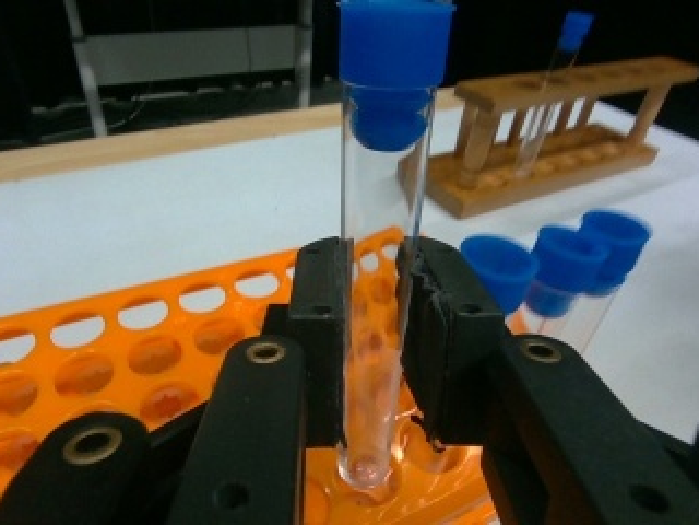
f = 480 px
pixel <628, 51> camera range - 99.3 cm.
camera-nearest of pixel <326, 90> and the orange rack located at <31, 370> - The orange rack located at <31, 370>.
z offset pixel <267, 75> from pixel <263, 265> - 202.2 cm.
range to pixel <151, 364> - 16.1 cm.
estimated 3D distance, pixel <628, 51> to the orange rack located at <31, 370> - 117.8 cm.
